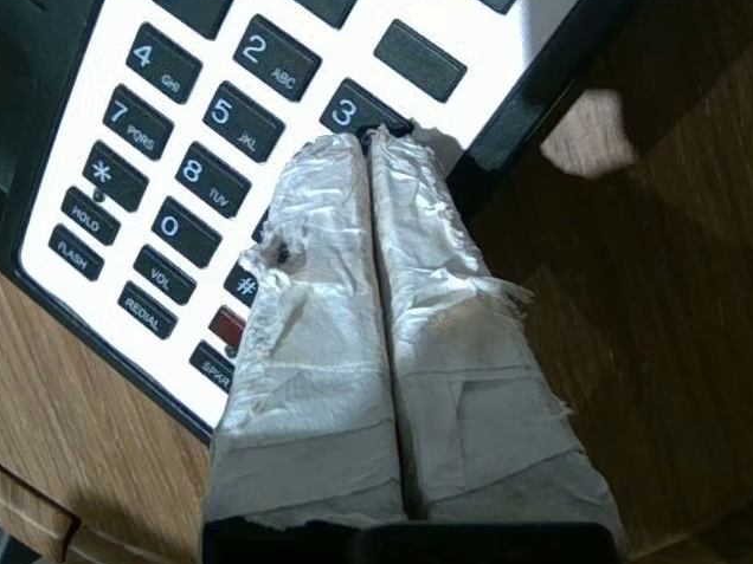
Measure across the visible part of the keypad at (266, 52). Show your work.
Actual size ≈ 1.4 cm
Endpoints: (242, 36), (309, 81)
Size in pixels = sqrt((309 - 242)^2 + (81 - 36)^2) = 81 px
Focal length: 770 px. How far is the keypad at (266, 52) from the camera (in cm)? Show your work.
Depth = focal length * actual size / size in pixels = 770 * 1.4 / 81 = 13.3 cm
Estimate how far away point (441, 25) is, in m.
0.118
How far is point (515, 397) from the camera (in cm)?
7.8
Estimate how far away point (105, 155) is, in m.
0.160
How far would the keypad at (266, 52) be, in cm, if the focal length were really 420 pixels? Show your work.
Depth = focal length * actual size / size in pixels = 420 * 1.4 / 81 = 7.3 cm
